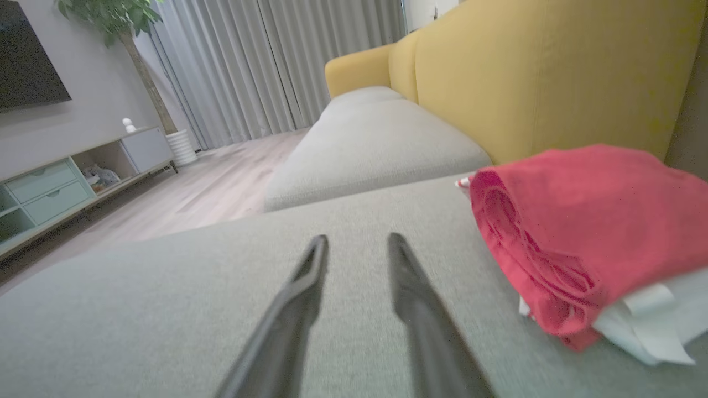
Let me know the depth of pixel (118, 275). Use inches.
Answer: 14.2 in
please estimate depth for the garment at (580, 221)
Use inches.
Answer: 6.8 in
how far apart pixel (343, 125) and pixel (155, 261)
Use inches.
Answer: 31.5 in
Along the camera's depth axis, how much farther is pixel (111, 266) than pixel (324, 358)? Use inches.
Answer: 8.2 in
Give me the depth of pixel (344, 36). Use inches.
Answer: 122.9 in
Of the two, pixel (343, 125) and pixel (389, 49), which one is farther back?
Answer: pixel (389, 49)
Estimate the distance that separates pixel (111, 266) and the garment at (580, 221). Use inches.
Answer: 22.2 in
